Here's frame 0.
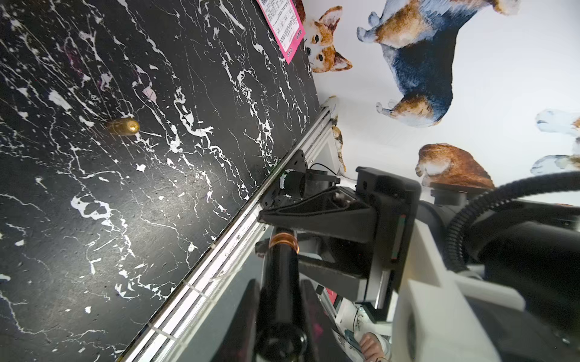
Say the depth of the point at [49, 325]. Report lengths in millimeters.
About 235 mm
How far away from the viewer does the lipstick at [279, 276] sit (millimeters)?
About 100 mm
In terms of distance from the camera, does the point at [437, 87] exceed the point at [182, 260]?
Yes
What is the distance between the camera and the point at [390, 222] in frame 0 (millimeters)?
About 128 mm
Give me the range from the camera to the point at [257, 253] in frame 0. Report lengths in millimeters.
About 158 mm
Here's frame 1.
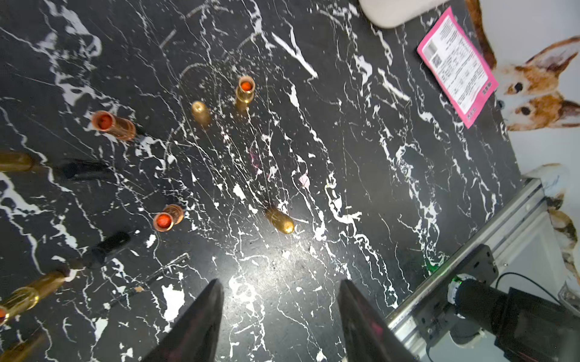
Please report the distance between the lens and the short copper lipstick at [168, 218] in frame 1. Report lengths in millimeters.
About 185 mm
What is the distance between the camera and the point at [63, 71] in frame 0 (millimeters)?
About 221 mm
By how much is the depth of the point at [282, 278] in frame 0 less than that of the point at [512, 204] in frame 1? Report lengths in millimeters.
306 mm
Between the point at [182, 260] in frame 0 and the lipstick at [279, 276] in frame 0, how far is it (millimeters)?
About 317 mm
